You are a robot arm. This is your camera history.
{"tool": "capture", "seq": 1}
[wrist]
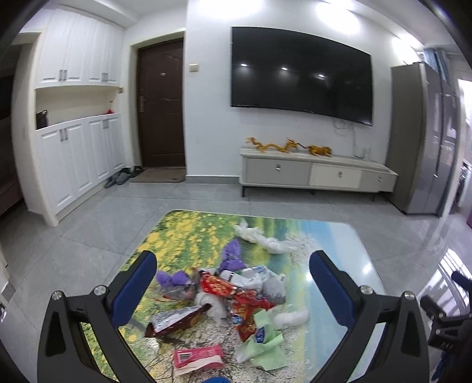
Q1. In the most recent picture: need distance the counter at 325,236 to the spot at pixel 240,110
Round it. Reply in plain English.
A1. roughly 155 cm

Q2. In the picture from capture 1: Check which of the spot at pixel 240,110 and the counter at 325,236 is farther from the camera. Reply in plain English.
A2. That would be the spot at pixel 240,110.

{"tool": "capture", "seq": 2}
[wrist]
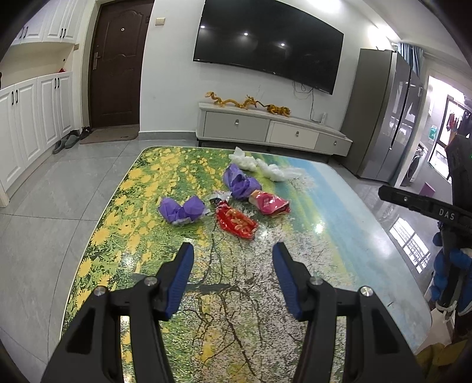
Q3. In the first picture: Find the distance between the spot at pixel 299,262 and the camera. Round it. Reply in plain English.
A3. Its depth is about 36 cm.

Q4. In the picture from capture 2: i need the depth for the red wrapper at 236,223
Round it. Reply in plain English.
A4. Depth: 26 cm.

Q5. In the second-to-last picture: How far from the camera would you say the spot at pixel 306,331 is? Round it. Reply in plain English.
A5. Estimated at 22 cm.

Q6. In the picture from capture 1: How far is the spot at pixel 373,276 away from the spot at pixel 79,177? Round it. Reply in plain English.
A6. 242 cm

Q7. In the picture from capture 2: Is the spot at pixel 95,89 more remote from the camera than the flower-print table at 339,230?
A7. Yes

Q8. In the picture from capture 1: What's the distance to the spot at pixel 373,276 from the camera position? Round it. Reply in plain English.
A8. Looks like 29 cm.

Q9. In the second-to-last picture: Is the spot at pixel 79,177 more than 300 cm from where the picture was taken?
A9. No

